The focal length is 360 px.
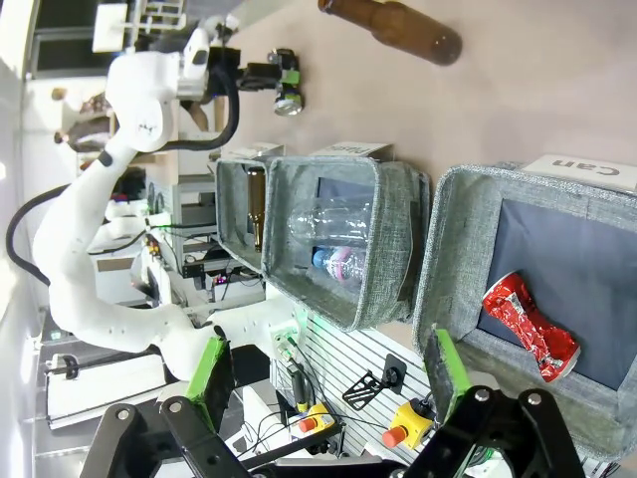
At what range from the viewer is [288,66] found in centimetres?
64.6

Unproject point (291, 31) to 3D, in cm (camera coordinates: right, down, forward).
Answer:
(-5.9, -45.2, 66.9)

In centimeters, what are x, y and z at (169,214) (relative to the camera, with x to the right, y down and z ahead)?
(-96.9, -20.1, 220.3)

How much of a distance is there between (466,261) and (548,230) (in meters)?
0.111

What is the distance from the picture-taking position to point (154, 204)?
2598 mm

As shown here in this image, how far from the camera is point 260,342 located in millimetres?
1015

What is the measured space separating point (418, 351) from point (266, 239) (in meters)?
0.359

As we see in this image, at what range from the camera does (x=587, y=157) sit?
282 mm

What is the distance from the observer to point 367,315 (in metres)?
0.438

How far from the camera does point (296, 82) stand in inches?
25.92

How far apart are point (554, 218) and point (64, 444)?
4.125m

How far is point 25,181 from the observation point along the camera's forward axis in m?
3.959

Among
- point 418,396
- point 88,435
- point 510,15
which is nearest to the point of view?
point 510,15

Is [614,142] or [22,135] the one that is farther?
[22,135]

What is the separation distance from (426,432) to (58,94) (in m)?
5.662

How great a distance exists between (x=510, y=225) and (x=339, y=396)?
72.3 centimetres

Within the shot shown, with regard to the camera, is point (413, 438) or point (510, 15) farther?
point (413, 438)

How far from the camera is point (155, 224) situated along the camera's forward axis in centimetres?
213.5

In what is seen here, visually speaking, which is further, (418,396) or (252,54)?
(252,54)

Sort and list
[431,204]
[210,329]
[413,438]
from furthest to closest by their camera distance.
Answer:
[210,329] > [413,438] > [431,204]

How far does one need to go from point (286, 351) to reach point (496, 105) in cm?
86.7

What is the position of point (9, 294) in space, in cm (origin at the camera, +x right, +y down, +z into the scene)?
(-363.2, 57.0, 308.5)

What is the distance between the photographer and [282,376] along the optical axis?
3.898 ft
